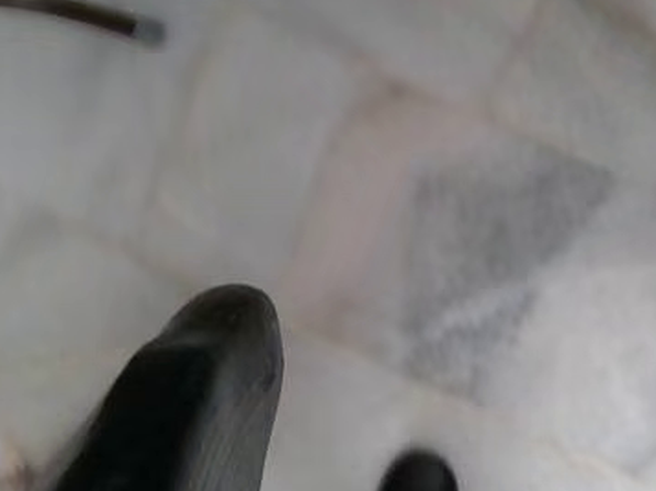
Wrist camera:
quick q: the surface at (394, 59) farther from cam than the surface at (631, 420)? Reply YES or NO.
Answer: YES
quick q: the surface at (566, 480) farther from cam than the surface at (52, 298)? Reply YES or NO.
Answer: NO
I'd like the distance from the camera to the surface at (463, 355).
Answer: 644 millimeters
